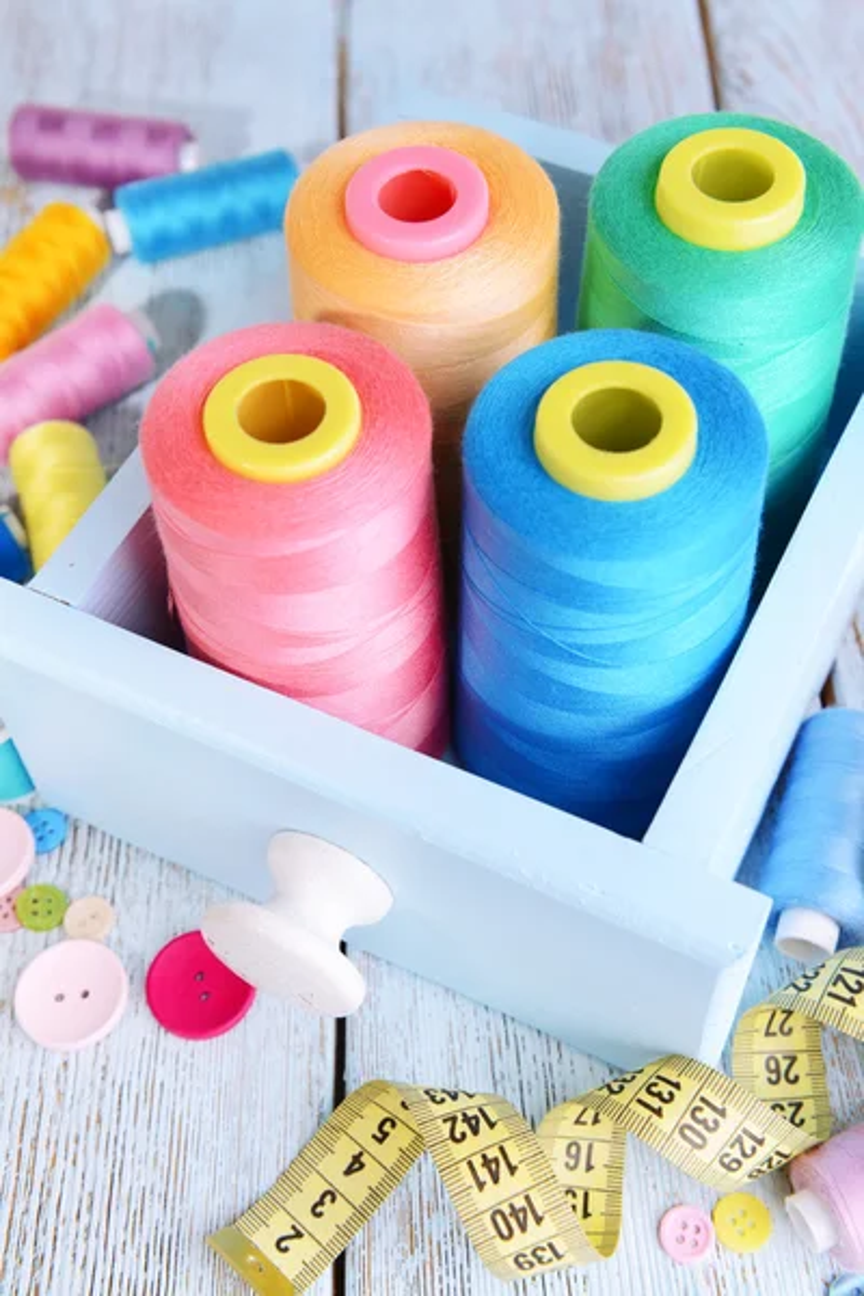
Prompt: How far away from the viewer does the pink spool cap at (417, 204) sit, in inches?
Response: Depth: 19.4 inches.

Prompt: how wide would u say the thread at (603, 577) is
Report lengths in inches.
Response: That'd be about 2.1 inches.

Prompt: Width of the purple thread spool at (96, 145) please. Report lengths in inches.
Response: I'd say 0.8 inches.

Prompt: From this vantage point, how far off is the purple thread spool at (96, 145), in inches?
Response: Around 25.7 inches.

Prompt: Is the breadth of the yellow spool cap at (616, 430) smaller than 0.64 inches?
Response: no

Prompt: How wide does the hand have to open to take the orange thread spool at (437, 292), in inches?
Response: Maybe 2.1 inches.

